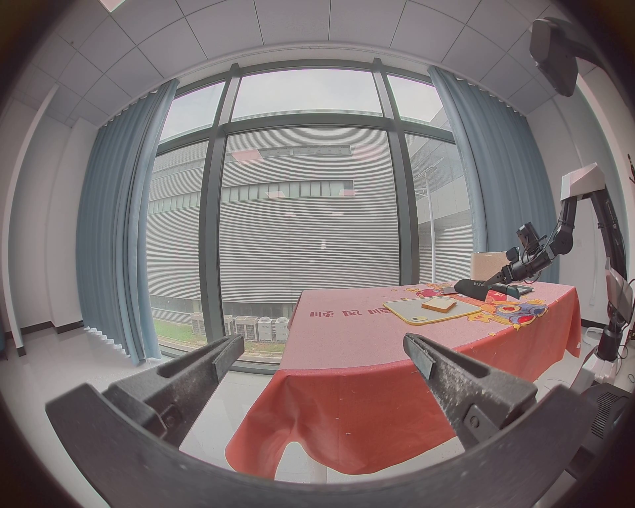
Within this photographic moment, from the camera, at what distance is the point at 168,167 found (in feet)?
3.824

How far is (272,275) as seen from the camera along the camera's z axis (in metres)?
1.219

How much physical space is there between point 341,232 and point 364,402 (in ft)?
3.559

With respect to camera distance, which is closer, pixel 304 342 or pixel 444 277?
pixel 304 342

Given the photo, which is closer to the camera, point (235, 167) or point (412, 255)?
point (412, 255)

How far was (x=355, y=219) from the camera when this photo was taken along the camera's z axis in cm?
121.6

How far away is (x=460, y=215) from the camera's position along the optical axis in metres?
1.150

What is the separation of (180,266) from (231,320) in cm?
60.3

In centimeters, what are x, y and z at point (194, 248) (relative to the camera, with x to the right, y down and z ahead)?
(-94.2, -4.2, 117.5)

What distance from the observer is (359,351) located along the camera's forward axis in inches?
10.38

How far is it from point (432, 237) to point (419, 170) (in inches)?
21.46

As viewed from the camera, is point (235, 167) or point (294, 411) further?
point (235, 167)

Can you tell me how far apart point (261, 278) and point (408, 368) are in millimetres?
1144

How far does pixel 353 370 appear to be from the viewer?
0.212 metres

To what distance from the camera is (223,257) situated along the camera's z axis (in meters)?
1.226

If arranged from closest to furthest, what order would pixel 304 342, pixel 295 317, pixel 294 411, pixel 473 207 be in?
pixel 294 411 < pixel 304 342 < pixel 295 317 < pixel 473 207

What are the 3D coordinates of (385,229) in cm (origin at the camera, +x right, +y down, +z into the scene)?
(50.8, -17.8, 121.7)

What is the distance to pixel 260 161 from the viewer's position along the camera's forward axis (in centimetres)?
122.2

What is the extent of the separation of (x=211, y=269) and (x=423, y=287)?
1.313m

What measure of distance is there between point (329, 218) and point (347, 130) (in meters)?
0.777

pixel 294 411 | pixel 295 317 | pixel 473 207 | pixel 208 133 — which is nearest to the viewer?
pixel 294 411

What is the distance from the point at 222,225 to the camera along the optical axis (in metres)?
1.226

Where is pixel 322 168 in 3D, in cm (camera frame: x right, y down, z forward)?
(4.4, -63.8, 121.8)
